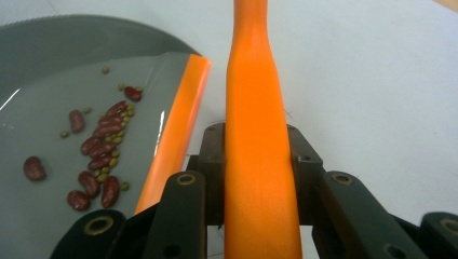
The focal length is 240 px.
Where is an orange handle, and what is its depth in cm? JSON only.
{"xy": [261, 218], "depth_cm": 7.0}
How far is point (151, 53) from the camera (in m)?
0.187
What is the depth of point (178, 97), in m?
0.164
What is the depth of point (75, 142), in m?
0.153
